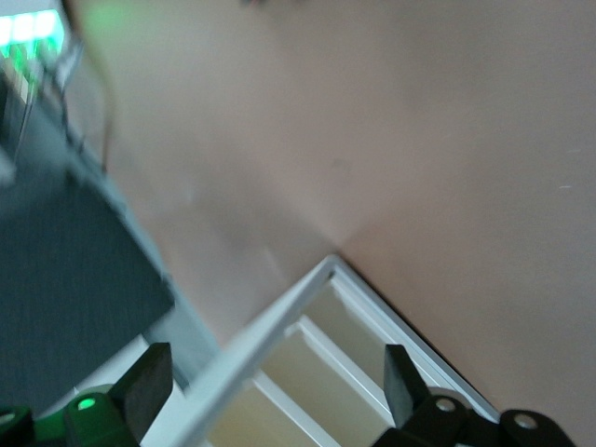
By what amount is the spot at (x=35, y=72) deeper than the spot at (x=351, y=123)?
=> ~21.3 cm
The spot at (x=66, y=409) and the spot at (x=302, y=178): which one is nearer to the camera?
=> the spot at (x=66, y=409)
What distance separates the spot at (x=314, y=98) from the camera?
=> ~32.0 cm
